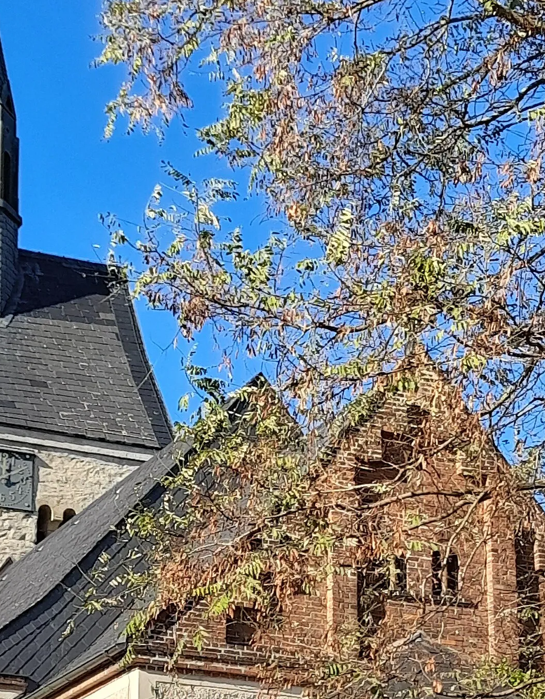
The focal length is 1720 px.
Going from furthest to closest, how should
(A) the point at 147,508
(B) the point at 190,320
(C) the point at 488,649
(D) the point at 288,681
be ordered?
1. (A) the point at 147,508
2. (C) the point at 488,649
3. (D) the point at 288,681
4. (B) the point at 190,320

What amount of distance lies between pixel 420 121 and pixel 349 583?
24.6 feet

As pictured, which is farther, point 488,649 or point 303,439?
point 488,649

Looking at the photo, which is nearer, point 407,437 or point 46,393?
point 407,437

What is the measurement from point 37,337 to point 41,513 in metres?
3.82

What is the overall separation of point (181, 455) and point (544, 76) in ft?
20.8

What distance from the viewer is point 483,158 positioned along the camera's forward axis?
10.6 m

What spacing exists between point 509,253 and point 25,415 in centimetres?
1992

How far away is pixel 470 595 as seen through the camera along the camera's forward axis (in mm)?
13026

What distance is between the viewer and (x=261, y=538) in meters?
10.5

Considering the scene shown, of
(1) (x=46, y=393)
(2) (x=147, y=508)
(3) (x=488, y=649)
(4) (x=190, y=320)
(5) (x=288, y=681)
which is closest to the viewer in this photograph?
(4) (x=190, y=320)

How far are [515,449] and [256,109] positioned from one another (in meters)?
2.54

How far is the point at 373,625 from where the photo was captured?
1183 centimetres

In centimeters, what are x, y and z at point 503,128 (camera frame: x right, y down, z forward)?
(142, -136, 1080)

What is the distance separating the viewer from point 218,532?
1077 centimetres

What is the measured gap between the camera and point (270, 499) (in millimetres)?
10445

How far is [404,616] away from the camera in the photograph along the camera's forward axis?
14283 mm

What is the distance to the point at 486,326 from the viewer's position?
9430 millimetres

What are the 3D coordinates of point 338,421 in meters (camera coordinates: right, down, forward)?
(0.39, 0.42, 10.08)

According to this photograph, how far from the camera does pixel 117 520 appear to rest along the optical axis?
2151cm

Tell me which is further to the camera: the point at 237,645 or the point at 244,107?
the point at 237,645

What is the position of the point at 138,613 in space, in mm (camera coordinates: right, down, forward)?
(-898, 1776, 11471)

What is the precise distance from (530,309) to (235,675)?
8.52 metres
